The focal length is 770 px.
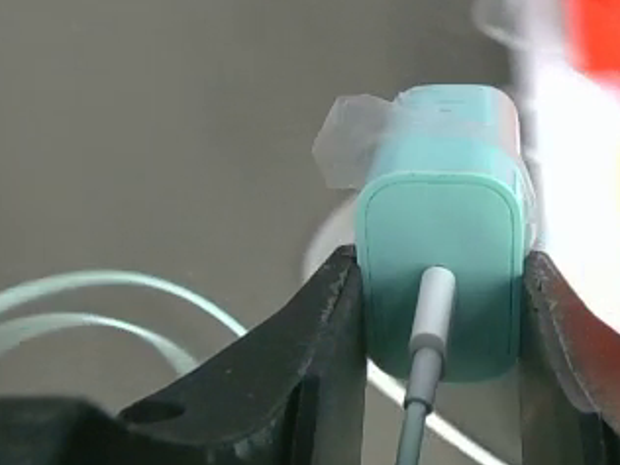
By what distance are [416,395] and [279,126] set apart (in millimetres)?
324

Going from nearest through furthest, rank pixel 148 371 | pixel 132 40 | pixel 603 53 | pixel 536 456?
1. pixel 536 456
2. pixel 603 53
3. pixel 148 371
4. pixel 132 40

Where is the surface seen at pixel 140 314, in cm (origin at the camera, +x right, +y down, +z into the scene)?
(-8.1, 4.0, 39.8)

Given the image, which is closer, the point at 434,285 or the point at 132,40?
the point at 434,285

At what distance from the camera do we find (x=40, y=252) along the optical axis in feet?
1.305

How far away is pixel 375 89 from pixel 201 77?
0.097 metres

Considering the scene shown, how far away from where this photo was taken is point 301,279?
41.2 centimetres

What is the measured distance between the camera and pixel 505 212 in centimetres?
12.2

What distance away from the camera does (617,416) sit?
0.070 m

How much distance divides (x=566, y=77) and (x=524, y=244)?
0.174 metres

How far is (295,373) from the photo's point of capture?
3.58 inches

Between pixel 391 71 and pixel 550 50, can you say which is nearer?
pixel 550 50

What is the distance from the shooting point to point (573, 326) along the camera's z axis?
0.100 m

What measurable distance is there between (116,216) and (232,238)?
2.27 inches

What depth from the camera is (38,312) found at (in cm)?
39.2

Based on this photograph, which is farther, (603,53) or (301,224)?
(301,224)

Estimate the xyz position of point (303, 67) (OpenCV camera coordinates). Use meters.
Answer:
(-0.004, -0.093, 0.435)

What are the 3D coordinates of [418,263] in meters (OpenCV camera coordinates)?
(0.018, 0.005, 0.129)

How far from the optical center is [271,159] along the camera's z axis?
0.422m

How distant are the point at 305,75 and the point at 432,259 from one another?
32.1cm

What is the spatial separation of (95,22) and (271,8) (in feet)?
0.309

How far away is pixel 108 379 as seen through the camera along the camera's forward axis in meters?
0.390

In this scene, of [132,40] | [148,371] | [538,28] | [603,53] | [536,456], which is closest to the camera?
[536,456]
